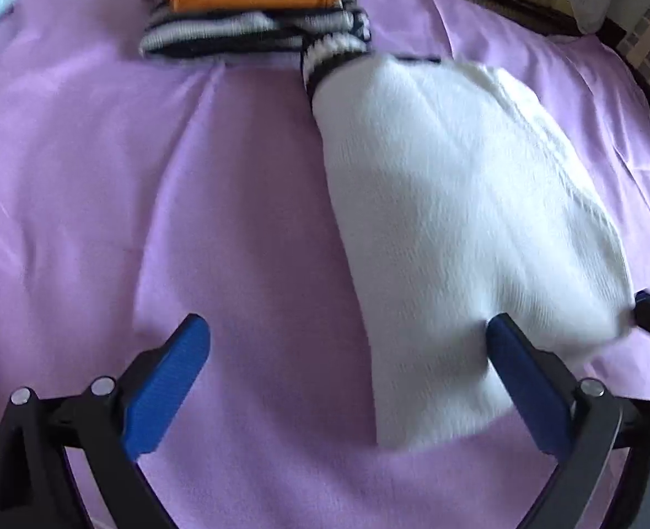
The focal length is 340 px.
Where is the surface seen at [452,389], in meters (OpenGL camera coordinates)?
(0.044, -0.045, -0.108)

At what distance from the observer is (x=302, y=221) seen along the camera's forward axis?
16.7 centimetres

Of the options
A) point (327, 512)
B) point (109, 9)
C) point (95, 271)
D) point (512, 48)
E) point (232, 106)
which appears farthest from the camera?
point (512, 48)

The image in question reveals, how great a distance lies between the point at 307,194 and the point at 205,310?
8.3 centimetres

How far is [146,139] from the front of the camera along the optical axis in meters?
0.178

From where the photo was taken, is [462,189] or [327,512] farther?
[462,189]

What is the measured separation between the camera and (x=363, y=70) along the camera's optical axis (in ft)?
0.552

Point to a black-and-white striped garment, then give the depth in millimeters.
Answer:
[247, 29], 223 millimeters

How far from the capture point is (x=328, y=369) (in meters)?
0.130

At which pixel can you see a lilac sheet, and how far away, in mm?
(70, 211), 135 mm

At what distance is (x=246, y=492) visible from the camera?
0.102 metres

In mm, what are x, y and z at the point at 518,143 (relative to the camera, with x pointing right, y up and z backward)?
(111, 67, -163)

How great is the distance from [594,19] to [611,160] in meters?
0.610

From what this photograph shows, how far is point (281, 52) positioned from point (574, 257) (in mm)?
268

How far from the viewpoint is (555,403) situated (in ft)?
0.211

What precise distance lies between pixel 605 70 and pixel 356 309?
0.680 meters

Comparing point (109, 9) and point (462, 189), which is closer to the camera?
point (462, 189)

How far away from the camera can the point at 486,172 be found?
14.1 cm

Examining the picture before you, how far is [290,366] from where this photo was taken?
128mm
